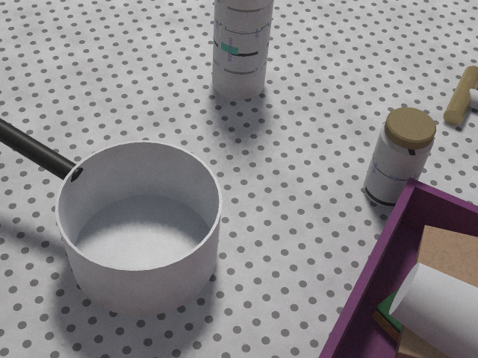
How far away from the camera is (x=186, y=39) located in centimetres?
98.5

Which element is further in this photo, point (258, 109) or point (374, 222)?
point (258, 109)

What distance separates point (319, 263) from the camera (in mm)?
735

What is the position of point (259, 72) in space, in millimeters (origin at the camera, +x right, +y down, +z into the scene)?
(28, -146, 881)

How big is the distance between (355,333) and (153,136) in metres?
0.37

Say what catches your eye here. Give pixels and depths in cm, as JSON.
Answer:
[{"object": "pot", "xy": [134, 221], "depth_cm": 75.4}]

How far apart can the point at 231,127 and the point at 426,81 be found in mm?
309

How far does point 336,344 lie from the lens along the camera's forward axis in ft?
1.94

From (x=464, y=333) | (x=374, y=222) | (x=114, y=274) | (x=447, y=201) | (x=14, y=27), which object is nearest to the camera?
(x=464, y=333)

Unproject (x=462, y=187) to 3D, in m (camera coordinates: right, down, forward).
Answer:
(0.287, 0.011, 0.822)

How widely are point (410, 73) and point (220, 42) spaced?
0.31 metres

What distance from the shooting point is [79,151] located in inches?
32.51

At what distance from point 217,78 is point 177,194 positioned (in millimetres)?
207

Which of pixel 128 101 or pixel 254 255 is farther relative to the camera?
pixel 128 101

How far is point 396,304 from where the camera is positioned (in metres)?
0.59

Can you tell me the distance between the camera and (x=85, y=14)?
1.01m

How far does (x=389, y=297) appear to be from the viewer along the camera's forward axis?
680mm

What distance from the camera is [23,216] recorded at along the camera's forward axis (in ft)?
2.48
